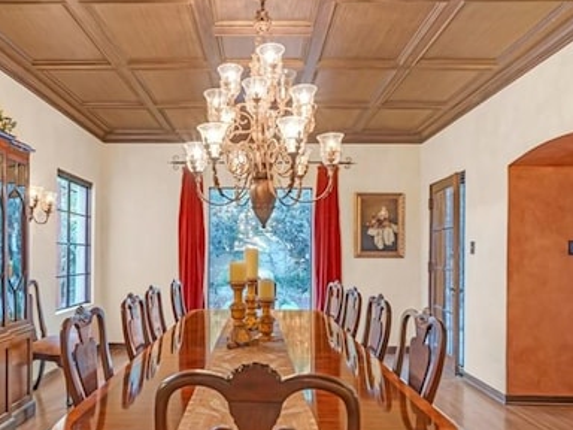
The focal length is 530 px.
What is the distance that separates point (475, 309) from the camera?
5.13 metres

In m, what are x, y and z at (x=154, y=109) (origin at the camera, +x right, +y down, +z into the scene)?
(-1.35, -1.06, 5.37)

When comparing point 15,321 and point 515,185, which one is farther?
point 515,185

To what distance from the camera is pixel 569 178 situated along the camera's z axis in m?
4.60

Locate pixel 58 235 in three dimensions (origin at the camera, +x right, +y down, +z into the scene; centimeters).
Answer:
(-237, 21, 534)

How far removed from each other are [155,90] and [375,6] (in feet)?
7.40

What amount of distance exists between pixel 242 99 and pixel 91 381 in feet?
10.8

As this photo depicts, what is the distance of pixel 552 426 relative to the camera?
3.87 m

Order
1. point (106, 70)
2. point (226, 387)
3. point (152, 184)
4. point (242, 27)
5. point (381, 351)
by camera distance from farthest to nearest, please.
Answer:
point (152, 184)
point (106, 70)
point (242, 27)
point (381, 351)
point (226, 387)

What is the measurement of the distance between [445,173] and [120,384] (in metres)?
4.78

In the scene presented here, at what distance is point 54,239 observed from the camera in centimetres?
500

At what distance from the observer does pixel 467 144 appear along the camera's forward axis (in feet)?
17.8

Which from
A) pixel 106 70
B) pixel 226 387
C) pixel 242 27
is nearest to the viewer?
pixel 226 387

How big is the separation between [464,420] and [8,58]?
14.3 ft

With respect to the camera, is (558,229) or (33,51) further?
(558,229)

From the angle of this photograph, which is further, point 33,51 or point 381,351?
point 33,51

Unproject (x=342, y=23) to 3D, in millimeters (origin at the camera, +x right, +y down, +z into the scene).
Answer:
(346, -1212, 3492)

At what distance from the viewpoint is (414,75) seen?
178 inches

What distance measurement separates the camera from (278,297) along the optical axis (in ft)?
22.0

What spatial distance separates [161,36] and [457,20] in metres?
1.92

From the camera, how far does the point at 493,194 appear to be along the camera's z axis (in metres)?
4.81

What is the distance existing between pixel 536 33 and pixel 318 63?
1479mm

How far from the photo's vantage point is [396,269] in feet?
21.9
